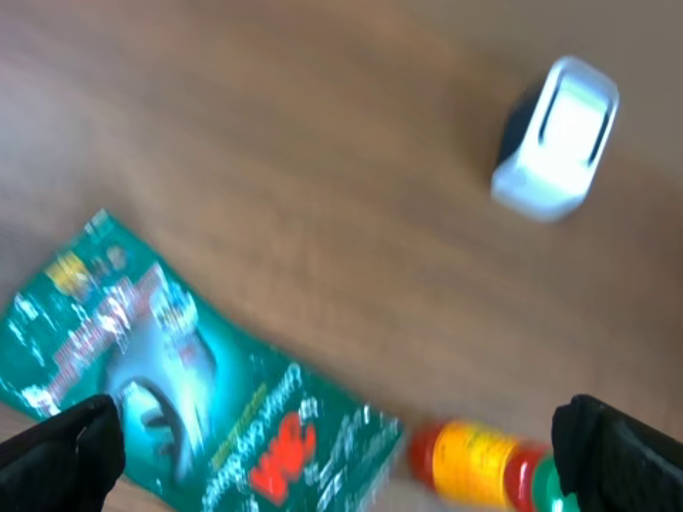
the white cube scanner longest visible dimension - 16.0cm
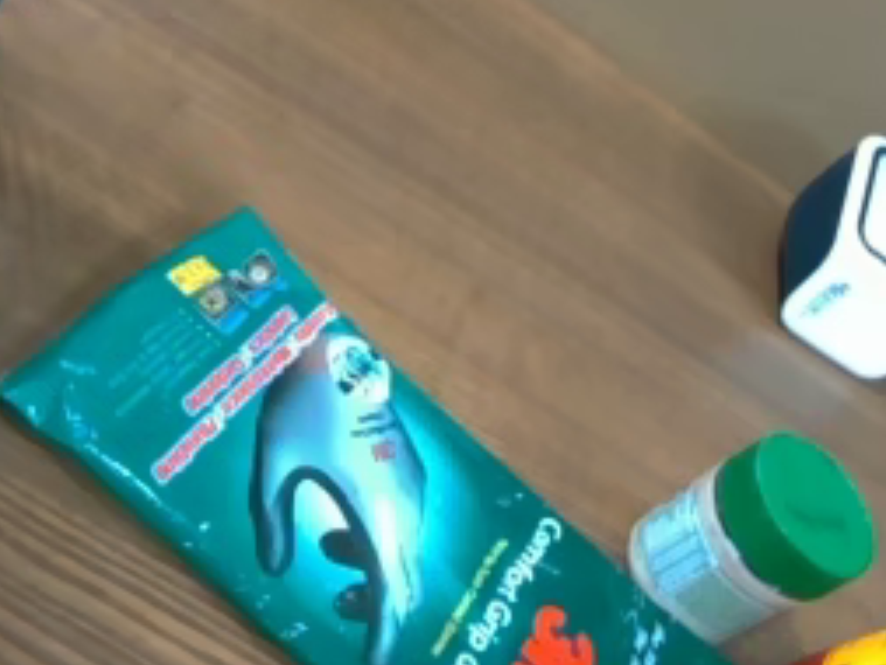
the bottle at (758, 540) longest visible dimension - 9.3cm
